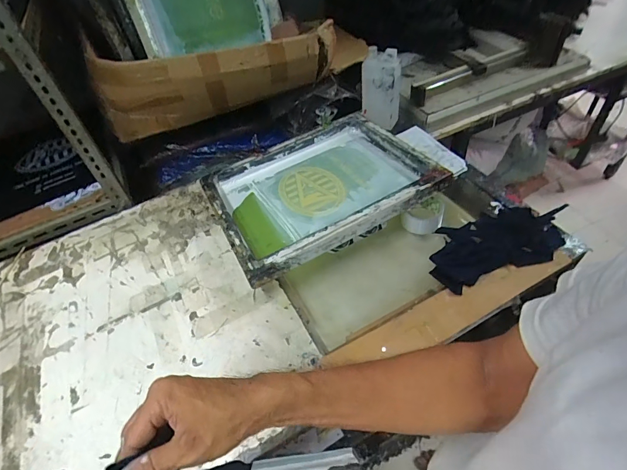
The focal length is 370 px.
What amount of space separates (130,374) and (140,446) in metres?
0.453

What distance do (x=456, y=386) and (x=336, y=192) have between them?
0.587m

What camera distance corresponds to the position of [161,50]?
96.0 centimetres

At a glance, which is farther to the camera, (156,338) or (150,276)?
(150,276)

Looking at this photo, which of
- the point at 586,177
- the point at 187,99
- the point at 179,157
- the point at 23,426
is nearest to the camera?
the point at 23,426

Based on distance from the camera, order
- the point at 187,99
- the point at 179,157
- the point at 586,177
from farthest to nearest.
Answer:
the point at 586,177, the point at 179,157, the point at 187,99

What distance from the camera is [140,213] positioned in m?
0.963

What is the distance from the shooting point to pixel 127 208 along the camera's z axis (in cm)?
97.5

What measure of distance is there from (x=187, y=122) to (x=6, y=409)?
75.5 cm

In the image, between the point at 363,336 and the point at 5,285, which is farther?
the point at 5,285

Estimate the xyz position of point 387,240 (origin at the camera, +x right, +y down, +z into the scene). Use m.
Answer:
(0.170, 0.013, 0.848)

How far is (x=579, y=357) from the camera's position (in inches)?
9.44

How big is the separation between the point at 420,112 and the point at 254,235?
0.663m

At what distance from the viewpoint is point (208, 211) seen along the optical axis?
0.925 metres

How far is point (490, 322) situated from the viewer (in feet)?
2.417

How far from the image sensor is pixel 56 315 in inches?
31.21

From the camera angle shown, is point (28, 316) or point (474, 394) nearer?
point (474, 394)

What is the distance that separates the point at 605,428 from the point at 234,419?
0.244 m

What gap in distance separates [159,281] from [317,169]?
0.466m

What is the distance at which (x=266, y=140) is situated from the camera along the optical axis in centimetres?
129.2

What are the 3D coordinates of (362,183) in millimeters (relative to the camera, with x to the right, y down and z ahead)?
(119, -124, 887)

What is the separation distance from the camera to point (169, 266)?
2.747ft

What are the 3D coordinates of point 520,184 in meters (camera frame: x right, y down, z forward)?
(1.016, -0.249, 1.793)
